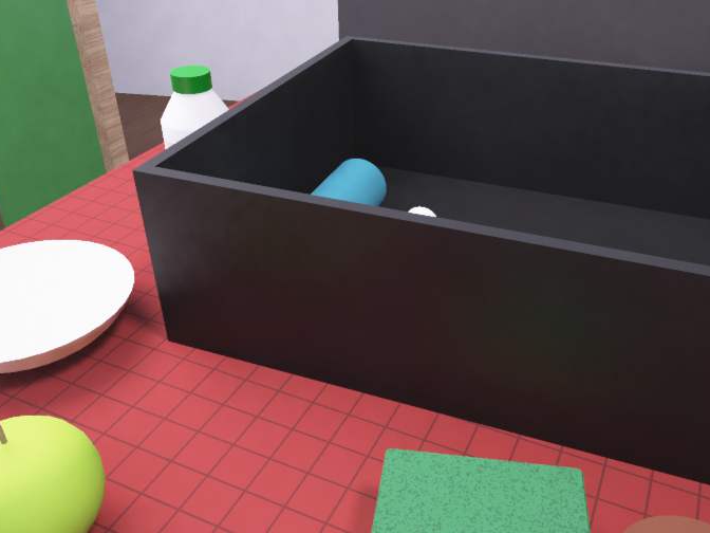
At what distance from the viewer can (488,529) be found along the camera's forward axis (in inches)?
11.26

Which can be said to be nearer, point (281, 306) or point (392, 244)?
point (392, 244)

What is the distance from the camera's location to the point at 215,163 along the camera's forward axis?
44.9 cm

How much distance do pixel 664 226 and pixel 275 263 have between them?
34.5cm

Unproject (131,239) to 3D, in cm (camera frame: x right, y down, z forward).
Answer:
(-17.8, -2.1, 56.5)

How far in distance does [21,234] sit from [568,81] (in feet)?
1.505

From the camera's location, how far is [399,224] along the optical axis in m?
0.339

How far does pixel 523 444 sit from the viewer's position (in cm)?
37.3

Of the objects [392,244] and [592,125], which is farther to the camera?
[592,125]

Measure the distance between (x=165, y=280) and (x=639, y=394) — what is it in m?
0.274

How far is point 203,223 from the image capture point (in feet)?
1.278

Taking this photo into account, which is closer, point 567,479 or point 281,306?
point 567,479

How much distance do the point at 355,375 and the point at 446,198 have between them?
25.1 cm

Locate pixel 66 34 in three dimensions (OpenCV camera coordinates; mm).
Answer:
(-706, -567, 1738)

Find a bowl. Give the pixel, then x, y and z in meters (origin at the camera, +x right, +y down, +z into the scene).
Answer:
(19,306), at (-0.228, 0.027, 0.484)

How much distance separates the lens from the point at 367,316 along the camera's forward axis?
37.8 cm

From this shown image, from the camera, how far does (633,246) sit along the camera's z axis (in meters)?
0.535

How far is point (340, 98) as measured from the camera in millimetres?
615
